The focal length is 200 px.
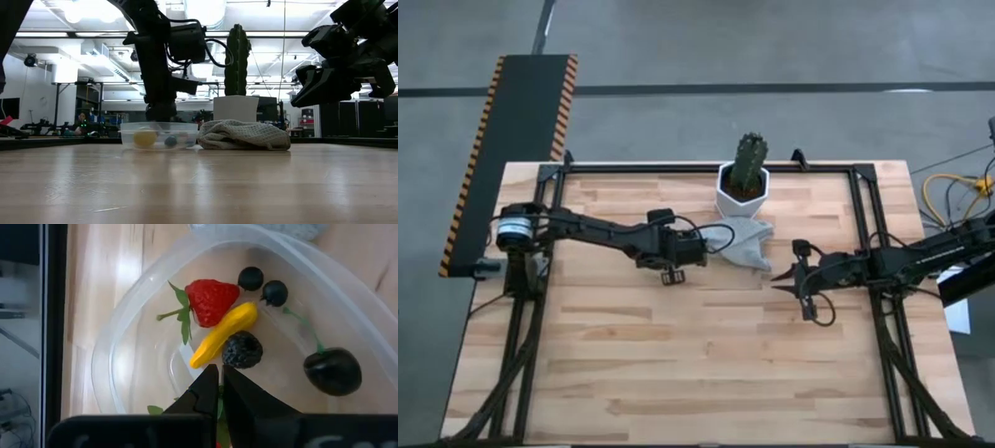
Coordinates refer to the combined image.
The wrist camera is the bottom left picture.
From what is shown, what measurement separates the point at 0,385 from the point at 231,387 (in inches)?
137.04

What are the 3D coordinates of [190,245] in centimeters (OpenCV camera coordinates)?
(-0.8, -7.6, 16.4)

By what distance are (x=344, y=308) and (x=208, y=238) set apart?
0.11 meters

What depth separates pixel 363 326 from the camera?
0.366 ft

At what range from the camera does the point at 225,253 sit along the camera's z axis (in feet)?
0.49

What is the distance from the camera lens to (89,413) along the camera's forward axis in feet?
0.82

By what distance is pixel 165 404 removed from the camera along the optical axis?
0.600 feet

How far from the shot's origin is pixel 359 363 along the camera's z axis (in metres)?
0.11

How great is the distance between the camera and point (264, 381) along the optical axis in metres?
0.14

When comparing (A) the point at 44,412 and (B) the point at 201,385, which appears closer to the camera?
(B) the point at 201,385

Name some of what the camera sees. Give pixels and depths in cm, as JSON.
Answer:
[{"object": "tupperware", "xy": [118, 342], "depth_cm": 21.4}, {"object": "strawberry", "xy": [211, 299], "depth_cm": 11.6}]

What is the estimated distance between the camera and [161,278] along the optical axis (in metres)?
0.18

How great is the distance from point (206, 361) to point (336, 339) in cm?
8.1

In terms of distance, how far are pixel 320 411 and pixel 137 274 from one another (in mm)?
186

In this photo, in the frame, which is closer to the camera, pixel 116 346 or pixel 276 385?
pixel 276 385

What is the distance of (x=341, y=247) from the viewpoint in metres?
0.11

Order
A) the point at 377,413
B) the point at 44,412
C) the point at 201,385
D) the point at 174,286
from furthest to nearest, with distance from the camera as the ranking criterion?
the point at 44,412 > the point at 174,286 > the point at 377,413 > the point at 201,385

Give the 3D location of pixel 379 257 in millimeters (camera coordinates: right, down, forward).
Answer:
(96, -43, 107)
